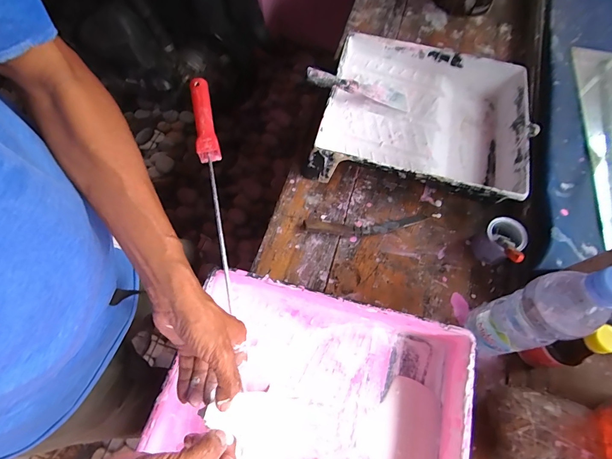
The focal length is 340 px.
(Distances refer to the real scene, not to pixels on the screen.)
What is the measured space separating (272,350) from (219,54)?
1313 millimetres

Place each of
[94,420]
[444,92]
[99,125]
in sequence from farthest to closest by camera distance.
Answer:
[444,92]
[94,420]
[99,125]

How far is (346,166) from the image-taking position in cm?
62.2

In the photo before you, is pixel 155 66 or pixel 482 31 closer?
pixel 482 31

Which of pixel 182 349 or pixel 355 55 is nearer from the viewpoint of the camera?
pixel 182 349

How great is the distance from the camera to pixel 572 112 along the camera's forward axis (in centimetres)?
62.9

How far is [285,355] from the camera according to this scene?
45.5cm

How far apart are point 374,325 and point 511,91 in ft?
1.75

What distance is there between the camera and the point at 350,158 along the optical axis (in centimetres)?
54.3

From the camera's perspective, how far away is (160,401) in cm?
40.1

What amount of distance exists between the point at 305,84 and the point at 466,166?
125.6cm

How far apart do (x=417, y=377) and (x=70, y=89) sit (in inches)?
20.33

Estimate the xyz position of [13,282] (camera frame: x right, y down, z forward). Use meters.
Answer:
(-0.204, 0.037, 0.236)

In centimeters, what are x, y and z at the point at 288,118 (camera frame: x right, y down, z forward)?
(-8.5, -54.3, 165.4)

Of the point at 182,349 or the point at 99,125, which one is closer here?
the point at 99,125

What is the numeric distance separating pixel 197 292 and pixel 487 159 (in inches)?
23.39

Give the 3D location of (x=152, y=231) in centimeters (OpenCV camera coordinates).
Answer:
(-13.6, 0.2, 29.9)

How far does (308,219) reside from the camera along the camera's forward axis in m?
0.56

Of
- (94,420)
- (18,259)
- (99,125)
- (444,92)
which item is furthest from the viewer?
(444,92)

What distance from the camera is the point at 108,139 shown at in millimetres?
297

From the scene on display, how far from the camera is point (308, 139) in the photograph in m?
1.60

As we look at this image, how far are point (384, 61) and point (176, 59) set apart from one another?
93.3cm

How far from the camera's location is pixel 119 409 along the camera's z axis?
1.671ft
